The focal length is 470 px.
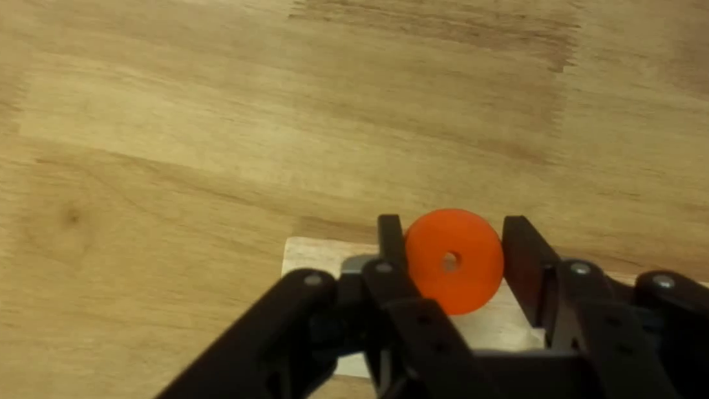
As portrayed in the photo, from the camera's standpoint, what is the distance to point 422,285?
0.166 metres

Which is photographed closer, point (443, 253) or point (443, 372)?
point (443, 372)

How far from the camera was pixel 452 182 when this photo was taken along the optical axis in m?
0.213

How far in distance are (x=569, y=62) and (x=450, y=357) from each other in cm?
18.2

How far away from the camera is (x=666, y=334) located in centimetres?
11.3

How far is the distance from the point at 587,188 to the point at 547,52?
66 mm

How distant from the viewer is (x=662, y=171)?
0.697ft

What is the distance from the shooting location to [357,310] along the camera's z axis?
0.118 metres

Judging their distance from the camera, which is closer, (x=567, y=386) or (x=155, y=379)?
(x=567, y=386)

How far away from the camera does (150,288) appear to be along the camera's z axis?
20.9cm

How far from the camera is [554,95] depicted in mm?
217

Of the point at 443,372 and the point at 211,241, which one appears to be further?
the point at 211,241

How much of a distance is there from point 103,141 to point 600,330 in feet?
0.690

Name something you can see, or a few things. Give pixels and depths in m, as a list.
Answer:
- wooden holder (315, 249): 0.198 m

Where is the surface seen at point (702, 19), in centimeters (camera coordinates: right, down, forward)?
(16.5, -8.6, 22.0)

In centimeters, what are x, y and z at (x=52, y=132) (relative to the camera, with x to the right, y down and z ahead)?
(-13.6, -3.0, 21.8)

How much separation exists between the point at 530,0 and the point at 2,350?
0.928 feet

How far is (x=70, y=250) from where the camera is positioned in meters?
0.212
